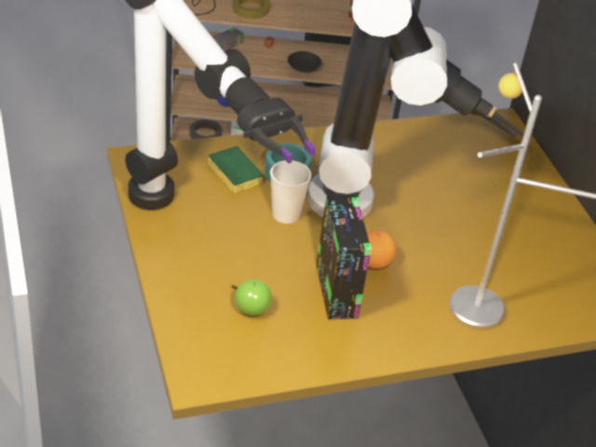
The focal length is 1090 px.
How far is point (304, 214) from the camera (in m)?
2.277
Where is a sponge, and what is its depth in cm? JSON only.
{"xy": [235, 169], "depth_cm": 232.6}
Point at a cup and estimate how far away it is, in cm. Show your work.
Location: (289, 190)
Endpoints: (271, 192), (305, 192)
Apparent span = 305 - 271 = 34 px
Physical span ~ 7.0 cm
Depth = focal length * physical span / apparent span = 1090 * 7.0 / 34 = 224.4 cm
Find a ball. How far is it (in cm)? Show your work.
Location: (509, 86)
Endpoints: (505, 75), (513, 97)
Apparent span = sqrt((513 - 505)**2 + (97 - 75)**2) = 23 px
Physical span ~ 4.0 cm
Depth = focal length * physical span / apparent span = 1090 * 4.0 / 23 = 189.6 cm
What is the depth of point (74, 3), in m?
4.519
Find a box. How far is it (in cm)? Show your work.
Location: (343, 257)
Endpoints: (334, 318), (352, 196)
Apparent span = sqrt((352 - 334)**2 + (318 - 196)**2) = 123 px
Physical span ~ 23.3 cm
Depth = focal length * physical span / apparent span = 1090 * 23.3 / 123 = 206.5 cm
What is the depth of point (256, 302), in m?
2.007
